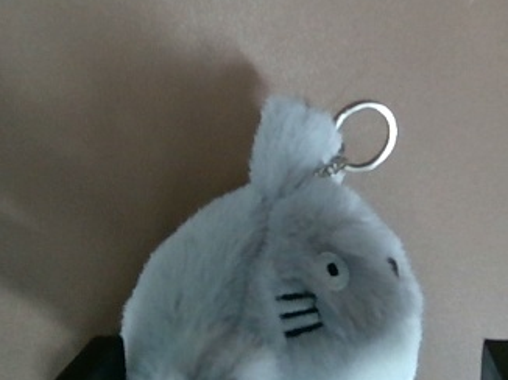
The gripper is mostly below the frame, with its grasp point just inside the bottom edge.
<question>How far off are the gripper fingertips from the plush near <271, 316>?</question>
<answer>My estimate: 0.035 meters.</answer>
